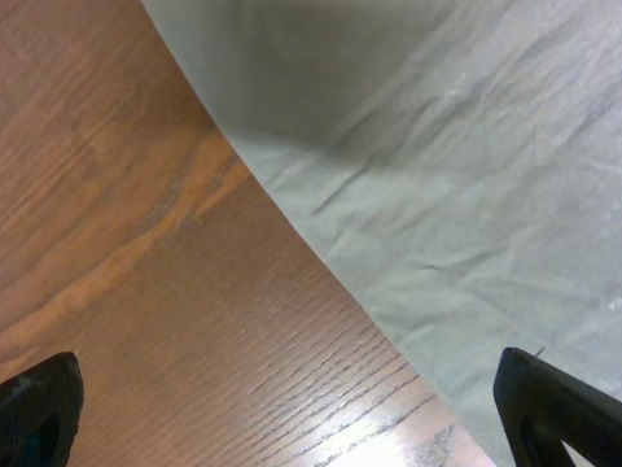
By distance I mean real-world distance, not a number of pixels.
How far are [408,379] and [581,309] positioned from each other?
3.71 inches

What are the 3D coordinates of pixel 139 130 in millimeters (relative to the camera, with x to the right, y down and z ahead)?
(-107, -64, 254)

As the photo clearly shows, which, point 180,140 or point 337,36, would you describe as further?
point 180,140

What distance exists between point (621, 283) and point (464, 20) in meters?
0.150

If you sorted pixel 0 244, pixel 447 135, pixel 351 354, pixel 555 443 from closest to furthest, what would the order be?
pixel 555 443 < pixel 447 135 < pixel 351 354 < pixel 0 244

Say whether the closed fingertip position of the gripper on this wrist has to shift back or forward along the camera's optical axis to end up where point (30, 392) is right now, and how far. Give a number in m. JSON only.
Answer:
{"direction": "back", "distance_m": 0.019}

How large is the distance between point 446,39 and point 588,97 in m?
0.073

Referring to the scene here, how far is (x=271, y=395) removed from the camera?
24.7 centimetres

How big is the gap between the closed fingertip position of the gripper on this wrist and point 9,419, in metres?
0.053

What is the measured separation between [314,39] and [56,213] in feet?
0.635

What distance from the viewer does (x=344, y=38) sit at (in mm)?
220

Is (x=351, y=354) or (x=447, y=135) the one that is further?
(x=351, y=354)

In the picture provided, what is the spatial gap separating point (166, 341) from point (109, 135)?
13.4 centimetres

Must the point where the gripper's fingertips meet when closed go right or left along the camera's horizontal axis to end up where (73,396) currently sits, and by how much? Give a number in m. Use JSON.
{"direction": "left", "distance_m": 0.048}

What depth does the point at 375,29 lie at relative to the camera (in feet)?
0.694

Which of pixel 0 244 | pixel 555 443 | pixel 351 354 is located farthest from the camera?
pixel 0 244

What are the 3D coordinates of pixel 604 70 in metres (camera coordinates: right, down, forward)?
(0.136, -0.076, 0.202)

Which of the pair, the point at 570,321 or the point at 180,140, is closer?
the point at 570,321

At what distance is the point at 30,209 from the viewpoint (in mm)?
264

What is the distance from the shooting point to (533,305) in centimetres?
22.2

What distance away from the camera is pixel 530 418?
3.34 inches

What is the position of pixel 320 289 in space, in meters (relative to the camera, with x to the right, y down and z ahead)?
(0.005, 0.032, 0.242)

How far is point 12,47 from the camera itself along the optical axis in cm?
26.4

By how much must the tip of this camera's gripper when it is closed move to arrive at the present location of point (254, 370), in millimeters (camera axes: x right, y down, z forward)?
(-28, 47, 153)

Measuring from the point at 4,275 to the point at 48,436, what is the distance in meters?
0.239

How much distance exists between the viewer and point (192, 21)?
0.805ft

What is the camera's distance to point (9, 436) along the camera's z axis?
7.1 centimetres
